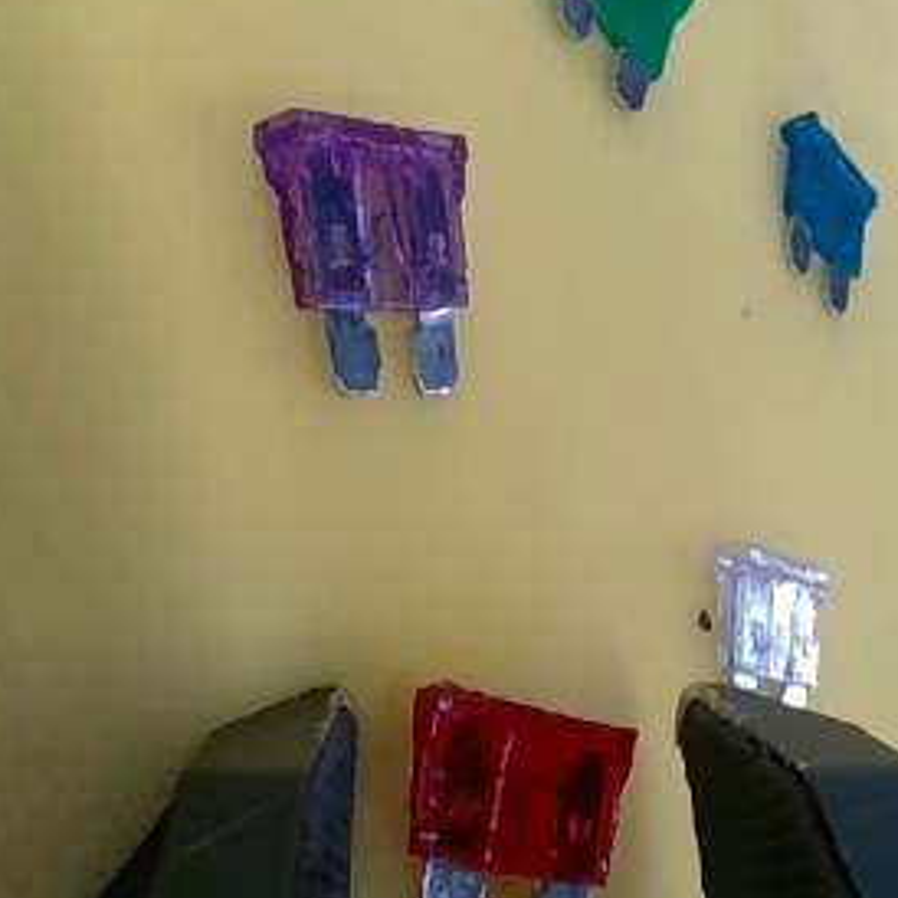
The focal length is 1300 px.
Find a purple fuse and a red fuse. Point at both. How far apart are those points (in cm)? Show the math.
Purple fuse: at (368, 191), depth: about 10.0 cm
Red fuse: at (519, 784), depth: about 10.0 cm
Offset in the image plane: about 4.7 cm
Depth offset = 10.0 - 10.0 = 0.0 cm
Total distance = sqrt(offset in the image plane^2 + depth offset^2) = sqrt(4.7^2 + 0.0^2) = 4.7 cm
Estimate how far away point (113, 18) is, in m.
0.09
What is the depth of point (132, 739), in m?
0.08
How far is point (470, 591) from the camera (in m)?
0.11
